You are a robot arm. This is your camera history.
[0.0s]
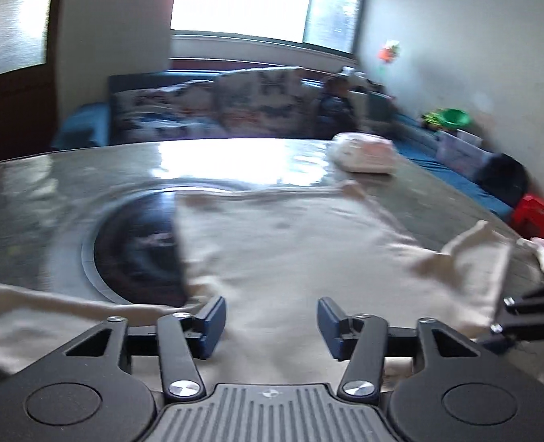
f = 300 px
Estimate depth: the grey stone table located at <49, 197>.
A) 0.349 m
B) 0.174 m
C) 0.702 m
A
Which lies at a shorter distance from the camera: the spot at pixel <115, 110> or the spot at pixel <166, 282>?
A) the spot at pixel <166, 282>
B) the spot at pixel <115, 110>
A
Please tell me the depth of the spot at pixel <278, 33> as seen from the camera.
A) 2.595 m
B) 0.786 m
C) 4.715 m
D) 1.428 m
A
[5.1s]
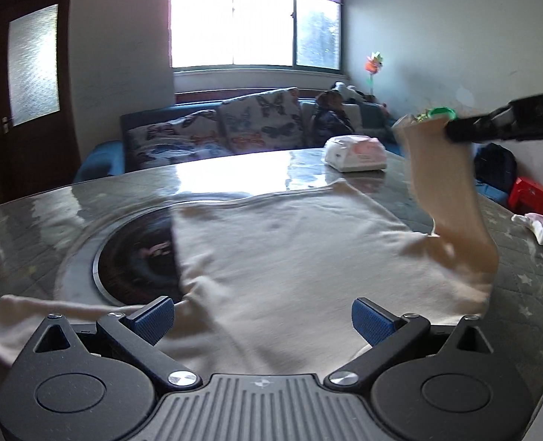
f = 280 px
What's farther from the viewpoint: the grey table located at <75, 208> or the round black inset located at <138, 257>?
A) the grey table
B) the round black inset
A
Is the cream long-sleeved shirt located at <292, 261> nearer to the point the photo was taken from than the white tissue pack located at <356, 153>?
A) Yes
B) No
A
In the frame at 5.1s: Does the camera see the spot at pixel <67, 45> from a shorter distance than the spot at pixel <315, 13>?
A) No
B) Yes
B
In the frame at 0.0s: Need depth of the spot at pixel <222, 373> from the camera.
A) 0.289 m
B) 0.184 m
B
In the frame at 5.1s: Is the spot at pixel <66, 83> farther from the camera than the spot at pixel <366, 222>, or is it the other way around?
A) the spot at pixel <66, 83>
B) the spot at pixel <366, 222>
A
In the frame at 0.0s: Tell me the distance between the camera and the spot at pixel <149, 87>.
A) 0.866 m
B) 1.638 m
B
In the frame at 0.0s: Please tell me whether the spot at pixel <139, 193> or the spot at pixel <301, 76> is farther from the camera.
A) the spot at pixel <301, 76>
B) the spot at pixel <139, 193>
A
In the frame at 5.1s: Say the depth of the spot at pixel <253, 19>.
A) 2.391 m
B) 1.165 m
A
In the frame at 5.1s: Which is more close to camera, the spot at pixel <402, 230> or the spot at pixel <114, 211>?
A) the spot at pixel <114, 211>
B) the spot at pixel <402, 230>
B
